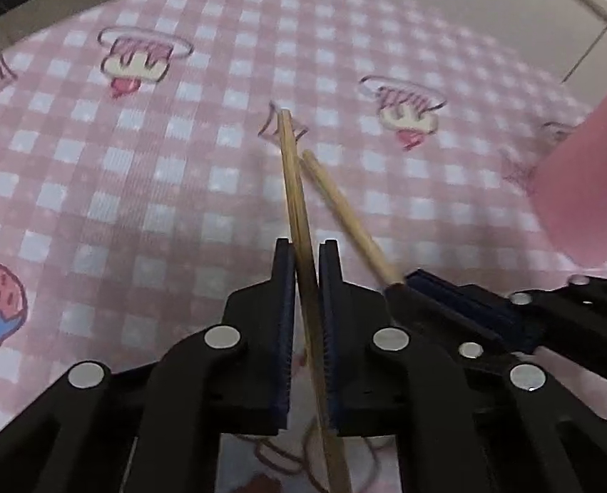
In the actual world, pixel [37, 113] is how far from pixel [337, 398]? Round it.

Just about 18 cm.

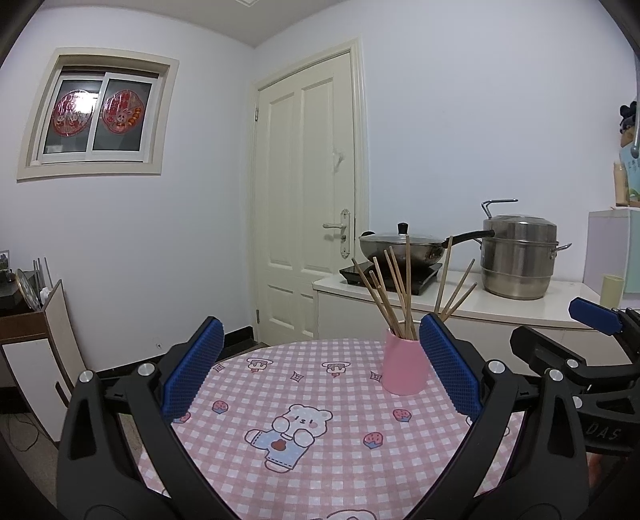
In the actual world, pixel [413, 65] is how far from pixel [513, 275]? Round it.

Just about 108 cm.

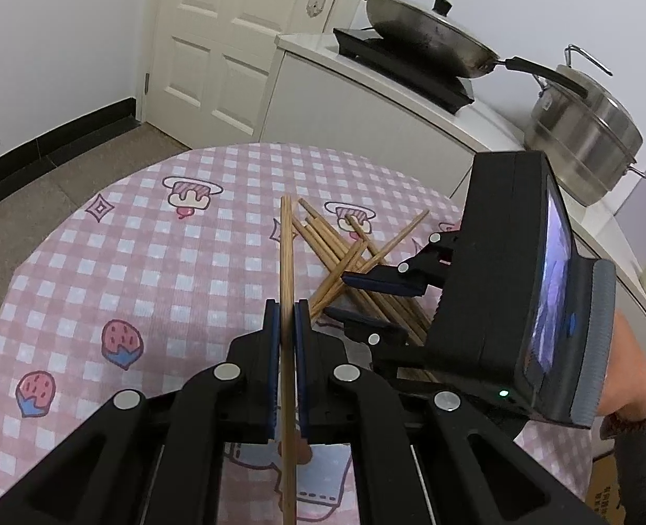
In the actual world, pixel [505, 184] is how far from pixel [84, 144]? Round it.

Just about 166 cm.

